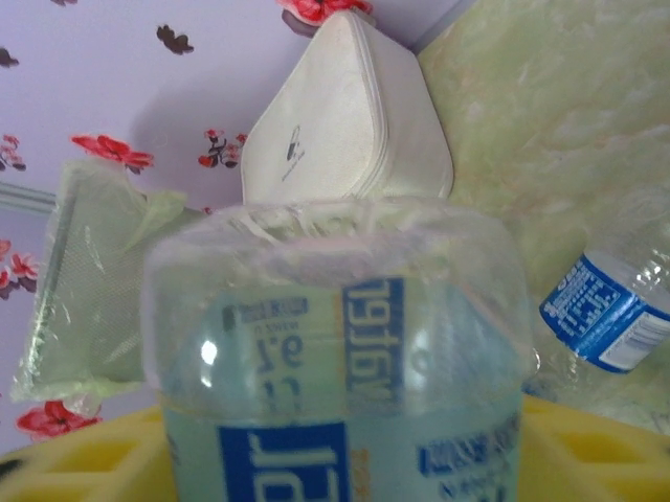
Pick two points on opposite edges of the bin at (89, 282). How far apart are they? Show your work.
True size ≈ 24.8 cm
Edges: (69, 407), (135, 188)
Size in the image = √((135 − 69)² + (407 − 188)²) = 229 px
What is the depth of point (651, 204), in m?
0.24
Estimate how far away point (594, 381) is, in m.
0.25
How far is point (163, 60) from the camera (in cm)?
49.6
